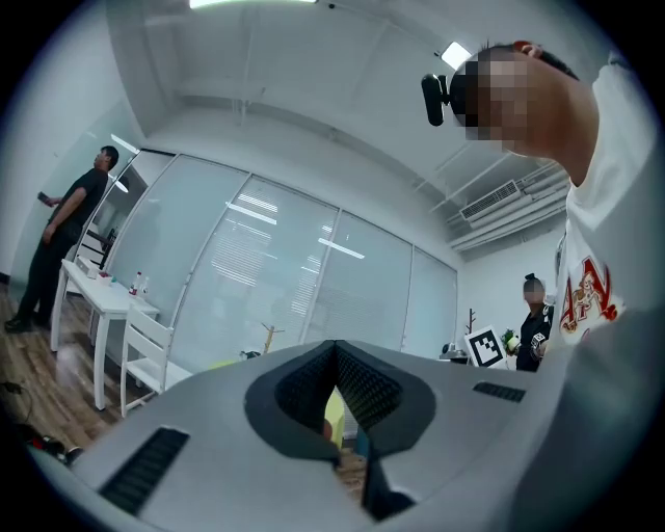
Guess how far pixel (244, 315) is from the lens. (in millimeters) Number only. 1167
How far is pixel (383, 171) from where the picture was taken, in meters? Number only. 2.169
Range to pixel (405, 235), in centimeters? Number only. 193.5
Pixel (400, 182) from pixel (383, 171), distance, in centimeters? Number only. 32.2
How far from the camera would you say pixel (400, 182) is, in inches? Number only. 87.9
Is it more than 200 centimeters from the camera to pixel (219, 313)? no
